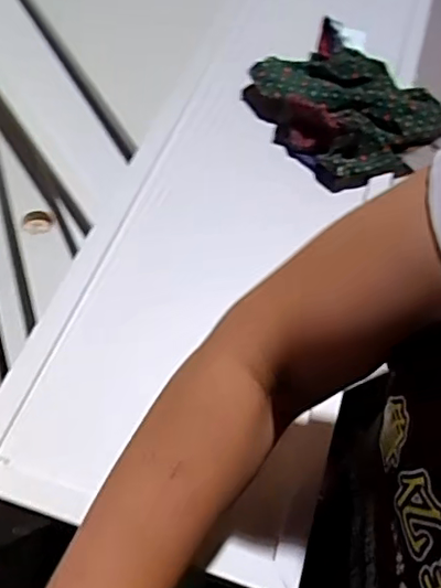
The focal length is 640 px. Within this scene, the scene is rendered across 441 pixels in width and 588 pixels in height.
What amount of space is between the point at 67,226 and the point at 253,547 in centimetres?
33.8

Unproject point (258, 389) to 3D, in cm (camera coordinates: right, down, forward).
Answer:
(2.1, 5.3, 35.6)

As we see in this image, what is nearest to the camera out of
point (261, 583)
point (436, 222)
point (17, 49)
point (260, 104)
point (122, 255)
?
point (436, 222)

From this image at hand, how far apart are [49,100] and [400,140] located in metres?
0.42

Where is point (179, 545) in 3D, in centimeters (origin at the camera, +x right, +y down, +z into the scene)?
(-2.1, 13.1, 34.5)

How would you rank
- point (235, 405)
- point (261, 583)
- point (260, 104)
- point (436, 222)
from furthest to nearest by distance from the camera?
1. point (260, 104)
2. point (261, 583)
3. point (235, 405)
4. point (436, 222)

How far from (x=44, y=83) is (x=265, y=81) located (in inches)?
11.83

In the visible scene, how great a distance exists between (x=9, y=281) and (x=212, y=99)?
0.972 ft

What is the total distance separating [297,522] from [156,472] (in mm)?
136

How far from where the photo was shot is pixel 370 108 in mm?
625

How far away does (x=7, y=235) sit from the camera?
72.5 cm

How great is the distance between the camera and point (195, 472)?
352 millimetres

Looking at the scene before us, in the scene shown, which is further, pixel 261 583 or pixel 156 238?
pixel 156 238

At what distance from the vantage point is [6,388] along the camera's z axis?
1.629 ft

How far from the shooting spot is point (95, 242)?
1.917 ft

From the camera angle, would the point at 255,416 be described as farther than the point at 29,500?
No

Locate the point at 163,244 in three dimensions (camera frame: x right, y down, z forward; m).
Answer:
(-0.053, -0.047, 0.597)

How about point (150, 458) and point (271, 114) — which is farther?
point (271, 114)

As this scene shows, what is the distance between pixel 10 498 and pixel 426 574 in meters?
0.28

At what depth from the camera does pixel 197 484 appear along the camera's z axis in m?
0.35

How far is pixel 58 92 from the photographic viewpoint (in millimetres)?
763

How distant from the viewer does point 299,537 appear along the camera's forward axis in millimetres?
440

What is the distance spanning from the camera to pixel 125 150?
649 millimetres
